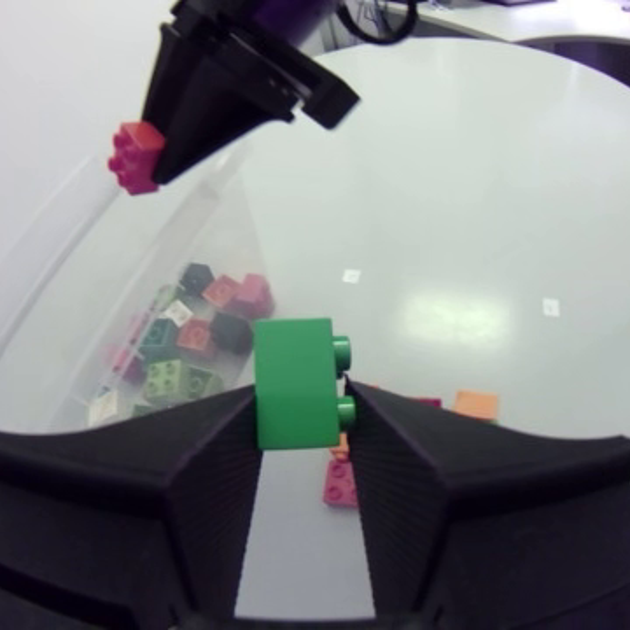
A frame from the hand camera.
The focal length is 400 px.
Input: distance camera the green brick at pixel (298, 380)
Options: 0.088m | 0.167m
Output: 0.088m
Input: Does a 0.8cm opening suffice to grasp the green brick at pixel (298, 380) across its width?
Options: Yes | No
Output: No
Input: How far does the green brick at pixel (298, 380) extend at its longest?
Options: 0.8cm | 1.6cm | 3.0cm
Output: 3.0cm
